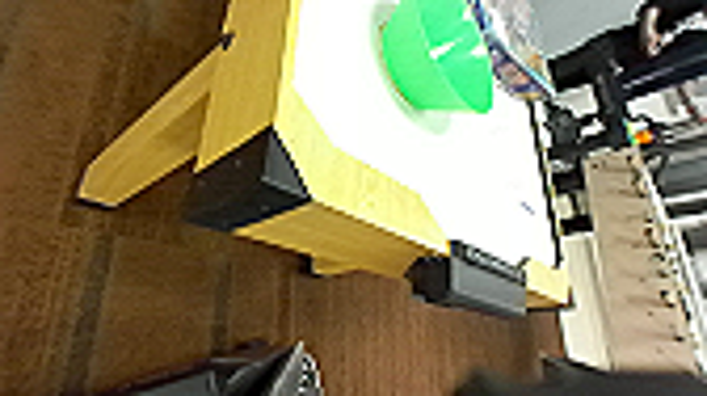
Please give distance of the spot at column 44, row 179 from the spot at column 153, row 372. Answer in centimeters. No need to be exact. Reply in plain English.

Straight-line distance, the spot at column 44, row 179 to the spot at column 153, row 372: 51 centimeters.

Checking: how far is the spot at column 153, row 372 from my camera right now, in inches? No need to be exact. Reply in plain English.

The range from the camera to the spot at column 153, row 372 is 36 inches.

